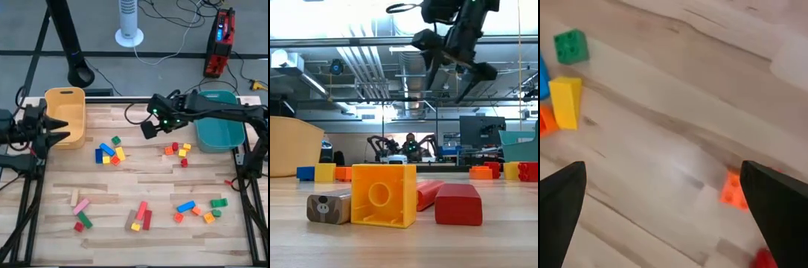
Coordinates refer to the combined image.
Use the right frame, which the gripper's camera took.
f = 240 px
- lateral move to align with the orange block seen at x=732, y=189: 0.076 metres to the right
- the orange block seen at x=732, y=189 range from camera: 0.243 metres
